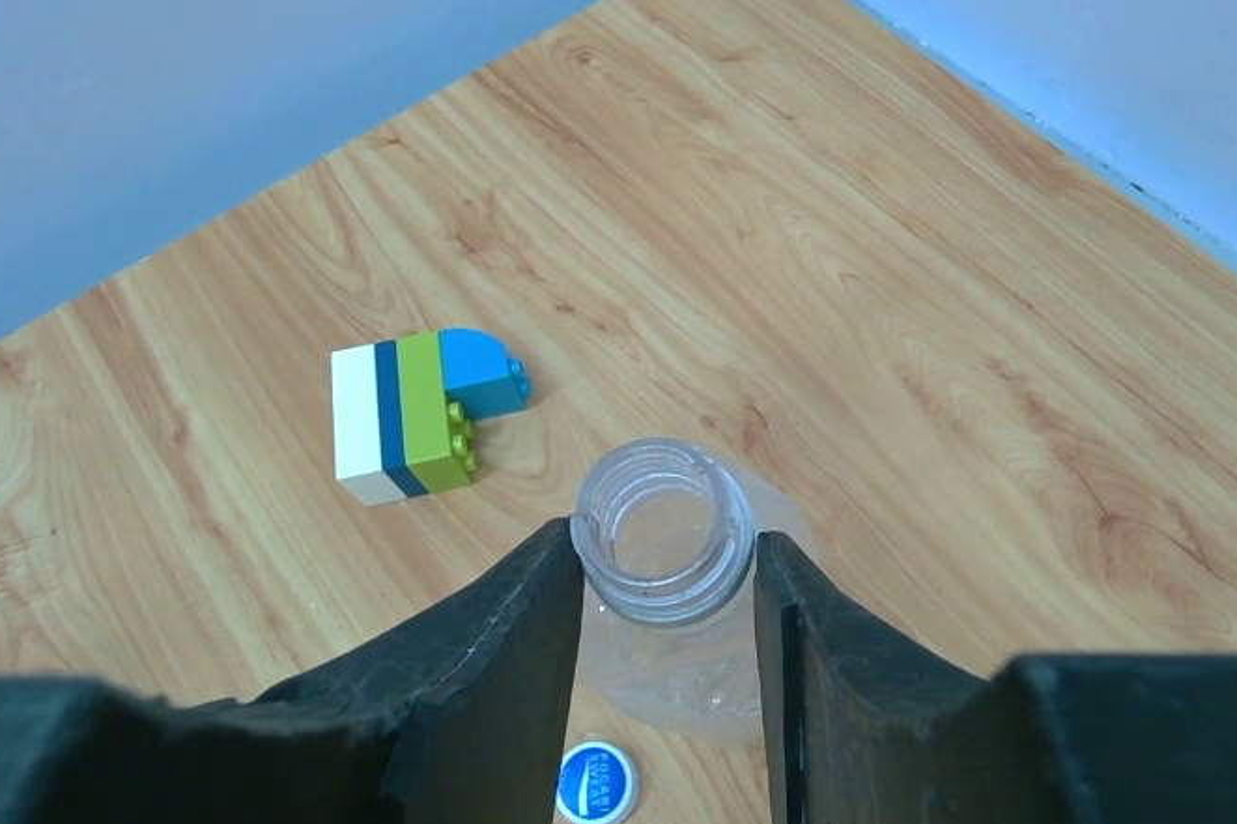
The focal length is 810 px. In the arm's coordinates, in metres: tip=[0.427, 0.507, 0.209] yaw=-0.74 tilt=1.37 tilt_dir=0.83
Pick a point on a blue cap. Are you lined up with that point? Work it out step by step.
Blue cap: pixel (598, 783)
Where the gripper would land if it went straight down: (666, 542)
Gap right in the image ≈ -0.035 m
Gap up in the image ≈ -0.027 m
Image right, in the arm's axes = (cos(yaw), sin(yaw)) = (cos(-0.74), sin(-0.74)) = (0.738, -0.674)
Image up, in the arm's axes = (-sin(yaw), cos(yaw)) = (0.674, 0.738)
Move = gap right × image right + gap up × image up = -0.035 × (0.738, -0.674) + (-0.027) × (0.674, 0.738) = (-0.044, 0.004) m
Target = tip + move = (0.427, 0.507) + (-0.044, 0.004) = (0.383, 0.511) m
Distance to move = √((-0.044)² + 0.004²) = 0.044 m
Lined up (within 0.02 m)? 0.044 ≥ 0.02, so no
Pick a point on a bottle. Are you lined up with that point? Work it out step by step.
Bottle: pixel (675, 509)
Where the gripper would land if it went straight down: (666, 542)
Gap right in the image ≈ 0.002 m
Gap up in the image ≈ 0.006 m
Image right, in the arm's axes = (cos(yaw), sin(yaw)) = (cos(-0.74), sin(-0.74)) = (0.738, -0.674)
Image up, in the arm's axes = (-sin(yaw), cos(yaw)) = (0.674, 0.738)
Move = gap right × image right + gap up × image up = 0.002 × (0.738, -0.674) + 0.006 × (0.674, 0.738) = (0.006, 0.003) m
Target = tip + move = (0.427, 0.507) + (0.006, 0.003) = (0.433, 0.510) m
Distance to move = √(0.006² + 0.003²) = 0.007 m
Lined up (within 0.02 m)? 0.007 < 0.02, so yes
